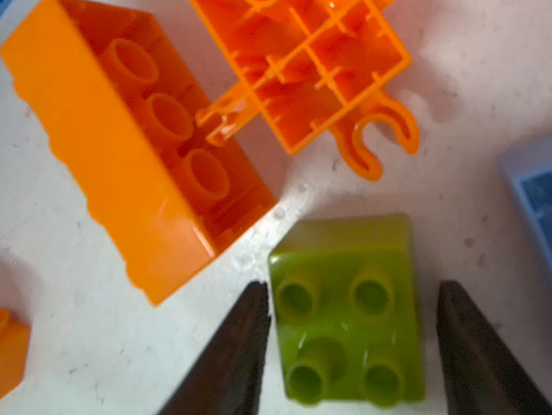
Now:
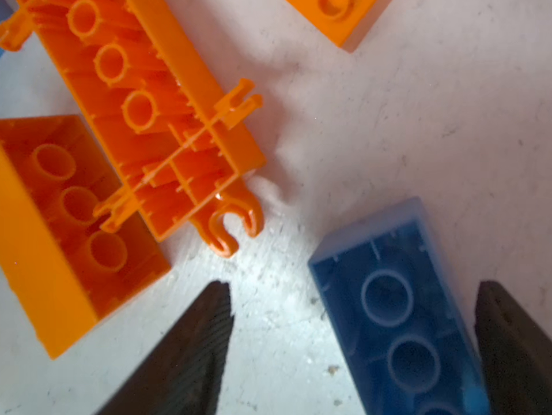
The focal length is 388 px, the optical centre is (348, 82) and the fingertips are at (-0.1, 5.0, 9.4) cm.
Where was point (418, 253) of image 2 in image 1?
out of view
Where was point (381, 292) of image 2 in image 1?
out of view
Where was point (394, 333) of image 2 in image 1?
out of view
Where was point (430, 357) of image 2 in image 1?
out of view
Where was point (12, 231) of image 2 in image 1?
[93, 138]
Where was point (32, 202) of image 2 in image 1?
[120, 99]
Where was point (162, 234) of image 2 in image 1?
[294, 146]
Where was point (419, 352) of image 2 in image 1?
out of view
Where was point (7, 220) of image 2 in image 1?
[86, 123]
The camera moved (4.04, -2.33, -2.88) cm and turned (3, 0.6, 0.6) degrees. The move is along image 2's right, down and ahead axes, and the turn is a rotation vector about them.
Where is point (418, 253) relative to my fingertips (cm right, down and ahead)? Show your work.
In image 1: out of view, so can't triangulate
Estimated depth ≈ 10.2 cm
Right of the camera ≈ 1.9 cm
Down from the camera ≈ 4.2 cm
From the fingertips = (right, down, depth) − fingertips = (1.9, 4.2, 10.2) − (-0.1, 5.0, 9.4) = (2.0, -0.8, 0.8) cm
If I closed now, would that point be between the fingertips? maybe
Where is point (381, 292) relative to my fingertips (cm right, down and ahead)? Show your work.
In image 1: out of view, so can't triangulate
Estimated depth ≈ 10.4 cm
Right of the camera ≈ 0.9 cm
Down from the camera ≈ 5.3 cm
From the fingertips = (right, down, depth) − fingertips = (0.9, 5.3, 10.4) − (-0.1, 5.0, 9.4) = (1.0, 0.3, 1.0) cm
If I closed now, would that point be between the fingertips? maybe
